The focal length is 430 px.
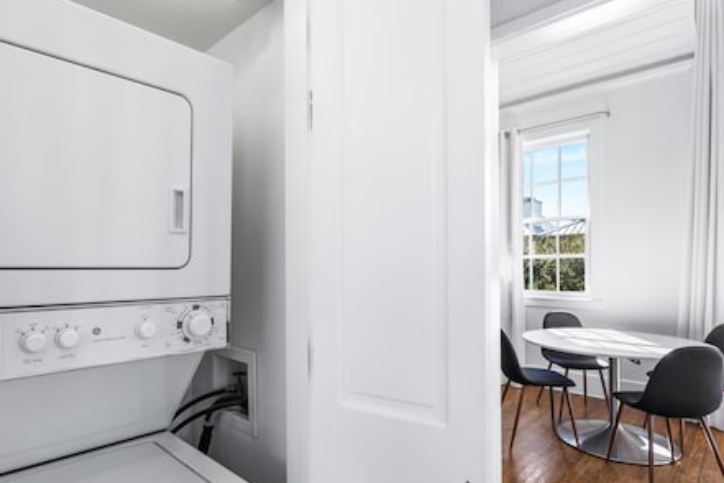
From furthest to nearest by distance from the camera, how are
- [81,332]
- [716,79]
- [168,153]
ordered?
[716,79], [168,153], [81,332]

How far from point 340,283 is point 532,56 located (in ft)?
11.7

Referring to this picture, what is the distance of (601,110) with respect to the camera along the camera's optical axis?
414cm

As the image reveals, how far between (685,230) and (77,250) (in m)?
4.20

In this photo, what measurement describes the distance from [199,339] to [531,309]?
409 cm

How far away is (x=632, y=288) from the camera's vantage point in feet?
12.8

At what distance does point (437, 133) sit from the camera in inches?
38.7

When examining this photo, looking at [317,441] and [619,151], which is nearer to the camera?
[317,441]

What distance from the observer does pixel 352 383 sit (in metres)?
1.06

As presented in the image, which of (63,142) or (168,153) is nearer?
(63,142)

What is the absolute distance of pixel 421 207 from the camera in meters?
0.99

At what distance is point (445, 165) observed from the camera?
968 millimetres

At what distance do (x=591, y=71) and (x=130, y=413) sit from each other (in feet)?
14.6

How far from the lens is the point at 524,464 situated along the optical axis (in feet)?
8.70

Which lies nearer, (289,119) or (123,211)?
(123,211)

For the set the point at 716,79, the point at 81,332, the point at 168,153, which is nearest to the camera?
the point at 81,332

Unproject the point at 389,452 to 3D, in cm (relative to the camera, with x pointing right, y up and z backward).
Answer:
(6, -50, -98)

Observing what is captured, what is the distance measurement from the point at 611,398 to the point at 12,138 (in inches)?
133

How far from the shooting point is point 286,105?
1.27m

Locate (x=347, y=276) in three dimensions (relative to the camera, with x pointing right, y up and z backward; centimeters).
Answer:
(-4, -9, -109)

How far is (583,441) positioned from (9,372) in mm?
3283

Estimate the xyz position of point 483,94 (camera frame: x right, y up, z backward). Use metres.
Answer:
(0.25, 0.30, -0.94)

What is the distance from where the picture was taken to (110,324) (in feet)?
3.19
